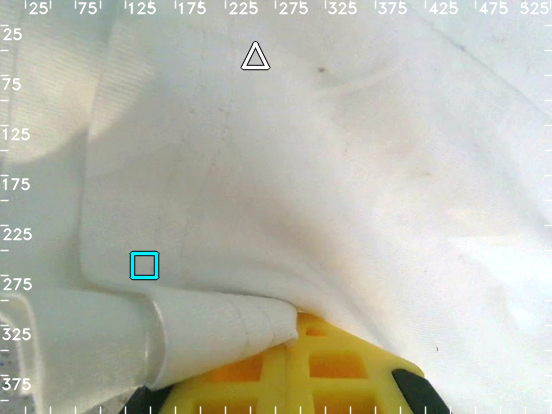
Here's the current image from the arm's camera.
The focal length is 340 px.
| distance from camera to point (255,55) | 7.7 centimetres |
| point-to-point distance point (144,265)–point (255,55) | 5.3 centimetres |
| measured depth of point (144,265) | 7.2 centimetres |
